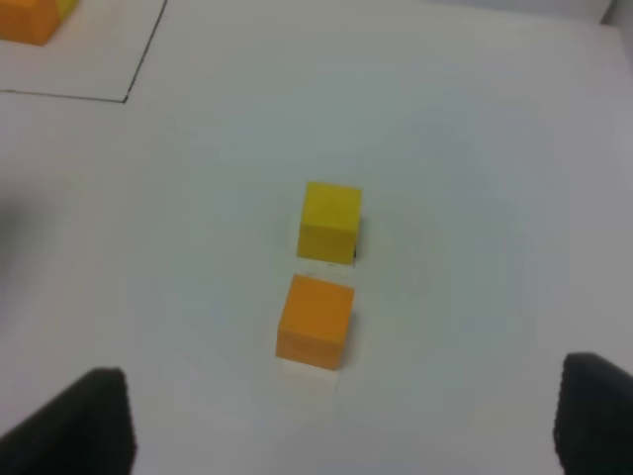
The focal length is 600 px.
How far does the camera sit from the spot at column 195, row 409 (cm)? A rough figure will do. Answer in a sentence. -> Relative to the camera, the spot at column 195, row 409 sits at a depth of 36 cm.
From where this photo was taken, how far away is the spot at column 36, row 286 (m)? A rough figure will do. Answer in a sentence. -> The spot at column 36, row 286 is at a depth of 0.40 m.
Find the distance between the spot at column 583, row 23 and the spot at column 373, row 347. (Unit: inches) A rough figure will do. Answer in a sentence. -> A straight line from the spot at column 583, row 23 to the spot at column 373, row 347 would be 20 in long.
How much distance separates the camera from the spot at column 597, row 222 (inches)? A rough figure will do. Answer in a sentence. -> The spot at column 597, row 222 sits 19 in from the camera.
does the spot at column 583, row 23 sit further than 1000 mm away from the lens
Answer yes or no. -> no
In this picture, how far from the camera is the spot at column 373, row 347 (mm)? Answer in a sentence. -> The estimated depth of the spot at column 373, row 347 from the camera is 397 mm.
